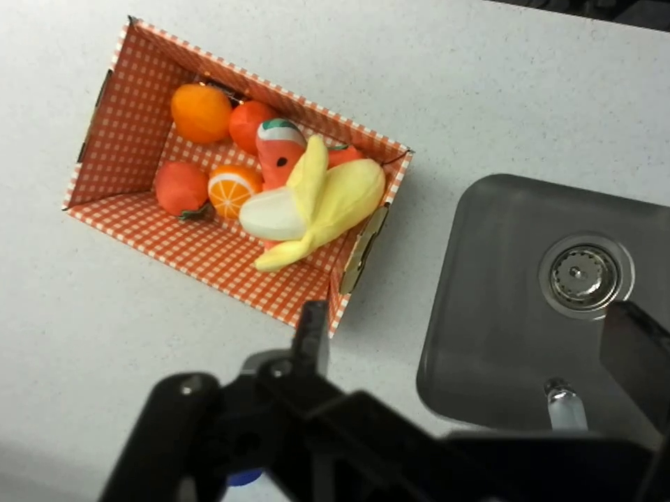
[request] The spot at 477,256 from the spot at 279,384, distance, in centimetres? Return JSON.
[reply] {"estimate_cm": 44.1}
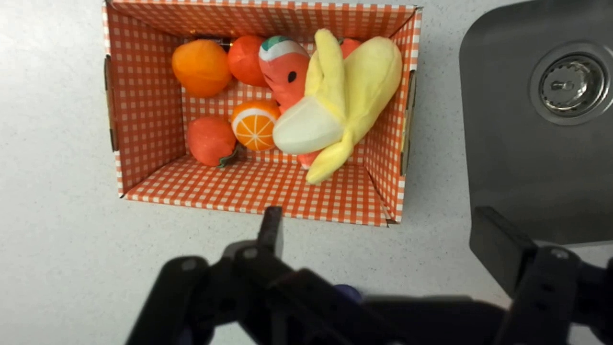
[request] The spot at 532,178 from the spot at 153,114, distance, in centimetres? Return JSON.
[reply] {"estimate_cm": 41.9}
